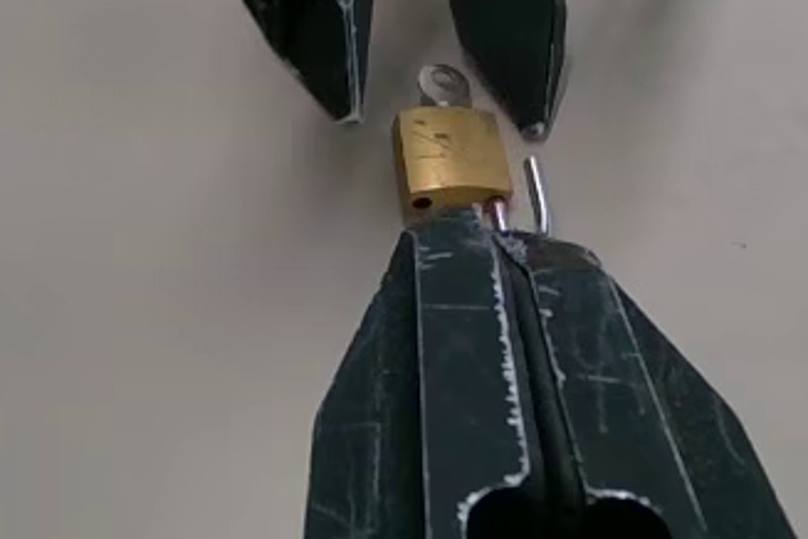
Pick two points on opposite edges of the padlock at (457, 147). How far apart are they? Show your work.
True span ≈ 2.4 cm
Opposite edges: (394, 147), (507, 147)
Span in pixels = 507 - 394 = 113 px
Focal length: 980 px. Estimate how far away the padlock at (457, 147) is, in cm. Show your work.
Depth = focal length * true span / span in pixels = 980 * 2.4 / 113 = 20.8 cm
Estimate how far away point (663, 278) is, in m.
0.195
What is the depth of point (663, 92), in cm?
22.0
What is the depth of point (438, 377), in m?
0.067
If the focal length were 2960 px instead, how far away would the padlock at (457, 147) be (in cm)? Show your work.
Depth = focal length * true span / span in pixels = 2960 * 2.4 / 113 = 62.9 cm
